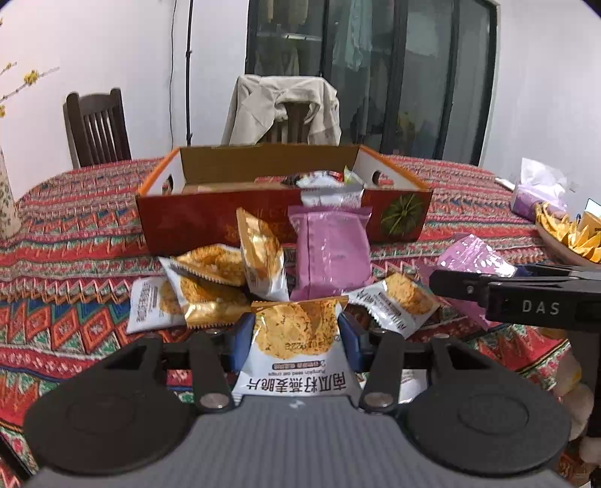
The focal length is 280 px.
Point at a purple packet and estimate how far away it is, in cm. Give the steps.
Location: (331, 255)
Endpoints: (296, 253), (370, 251)
Apparent size = √((370 - 296)² + (253 - 251)²) = 74 px
True size ≈ 6.5 cm
Depth = focal length · true size / apparent size = 280 · 6.5 / 74 = 24.6 cm
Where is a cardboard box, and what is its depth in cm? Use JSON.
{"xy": [225, 222], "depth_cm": 26.7}
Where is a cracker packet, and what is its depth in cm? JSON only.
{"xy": [295, 344], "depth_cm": 13.3}
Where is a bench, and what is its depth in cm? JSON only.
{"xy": [83, 210], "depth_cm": 35.9}
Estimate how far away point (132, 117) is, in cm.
104.7
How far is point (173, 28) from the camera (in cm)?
117.5
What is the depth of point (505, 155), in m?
2.051
